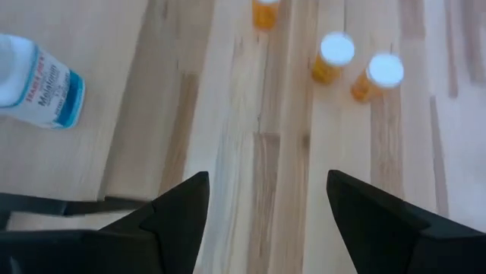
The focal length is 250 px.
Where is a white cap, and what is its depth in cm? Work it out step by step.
Pixel: (336, 44)
Endpoints: (320, 49), (354, 49)
Size in the image = 354 − 320 = 34 px
True size ≈ 4.4 cm
Depth = focal length × true size ÷ size in the image = 250 × 4.4 ÷ 34 = 32.4 cm
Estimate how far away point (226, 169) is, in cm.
35.1
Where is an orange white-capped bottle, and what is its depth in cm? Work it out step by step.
Pixel: (380, 79)
Endpoints: (364, 102), (396, 56)
Size in the image = √((396 − 364)² + (102 − 56)²) = 56 px
True size ≈ 7.5 cm
Depth = focal length × true size ÷ size in the image = 250 × 7.5 ÷ 56 = 33.5 cm
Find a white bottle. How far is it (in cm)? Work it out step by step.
Pixel: (41, 86)
Endpoints: (32, 123), (44, 51)
Size in the image = √((44 − 32)² + (123 − 51)²) = 73 px
True size ≈ 5.3 cm
Depth = focal length × true size ÷ size in the image = 250 × 5.3 ÷ 73 = 18.2 cm
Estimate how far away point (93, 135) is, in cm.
21.0
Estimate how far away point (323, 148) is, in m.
0.36
